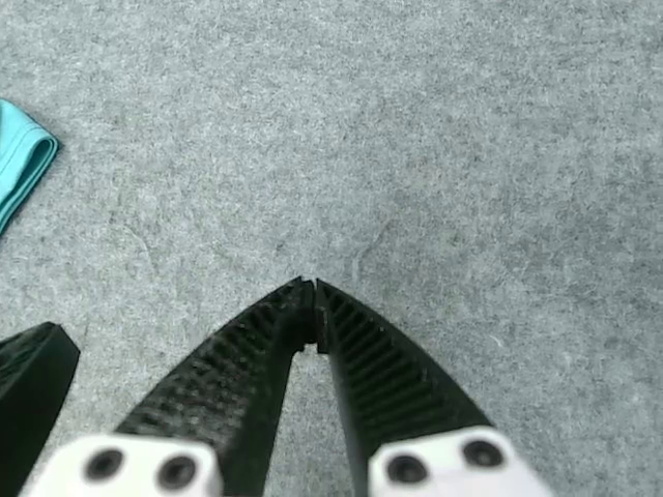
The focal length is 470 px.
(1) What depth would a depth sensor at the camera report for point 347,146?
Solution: 25.5 cm
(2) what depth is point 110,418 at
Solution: 27.2 cm
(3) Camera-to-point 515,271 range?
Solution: 23.1 cm
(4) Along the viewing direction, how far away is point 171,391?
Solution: 9.4 cm
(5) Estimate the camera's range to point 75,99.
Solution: 30.4 cm
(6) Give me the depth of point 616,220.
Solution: 22.4 cm
